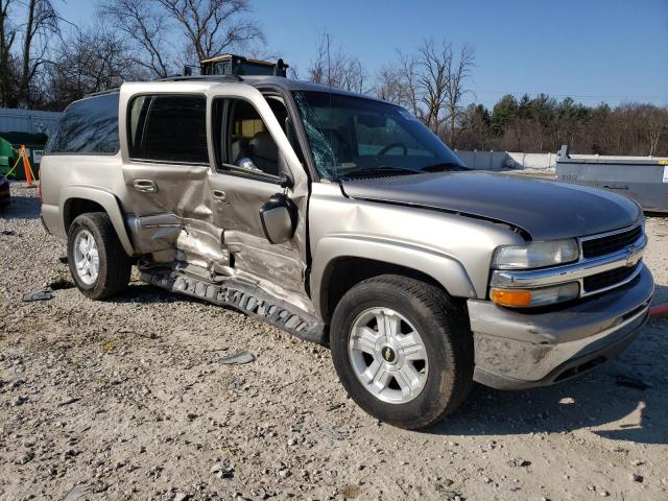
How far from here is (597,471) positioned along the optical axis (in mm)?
2633

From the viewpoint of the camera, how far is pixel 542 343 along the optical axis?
2.47m

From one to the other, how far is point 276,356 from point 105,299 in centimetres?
217

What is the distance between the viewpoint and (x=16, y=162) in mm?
17203

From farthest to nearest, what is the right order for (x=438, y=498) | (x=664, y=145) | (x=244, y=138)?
(x=664, y=145) > (x=244, y=138) > (x=438, y=498)

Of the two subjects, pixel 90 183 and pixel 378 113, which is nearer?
pixel 378 113

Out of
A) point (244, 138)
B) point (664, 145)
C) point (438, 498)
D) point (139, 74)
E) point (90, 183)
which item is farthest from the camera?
point (664, 145)

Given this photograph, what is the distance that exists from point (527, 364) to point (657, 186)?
11.1 m

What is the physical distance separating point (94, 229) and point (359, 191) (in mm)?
2998

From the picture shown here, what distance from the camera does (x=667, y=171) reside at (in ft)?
37.5

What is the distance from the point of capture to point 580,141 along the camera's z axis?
6166cm

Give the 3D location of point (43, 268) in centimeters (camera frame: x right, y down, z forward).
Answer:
(-354, 22, 640)

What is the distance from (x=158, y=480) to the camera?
2.52 meters

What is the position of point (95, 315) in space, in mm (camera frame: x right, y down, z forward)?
(-2171, 594, 4781)

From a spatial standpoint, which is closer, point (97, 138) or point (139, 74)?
point (97, 138)

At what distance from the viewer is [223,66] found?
21.4ft

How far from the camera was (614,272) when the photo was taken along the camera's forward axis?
2904 millimetres

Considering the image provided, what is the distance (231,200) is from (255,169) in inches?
13.6

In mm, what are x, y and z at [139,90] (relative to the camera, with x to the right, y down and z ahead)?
(-1716, -1412, 4629)

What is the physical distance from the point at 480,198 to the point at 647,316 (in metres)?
1.37

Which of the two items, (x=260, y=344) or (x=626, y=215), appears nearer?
(x=626, y=215)

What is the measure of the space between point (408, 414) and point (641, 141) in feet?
217

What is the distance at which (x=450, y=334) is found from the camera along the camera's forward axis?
2.65 meters
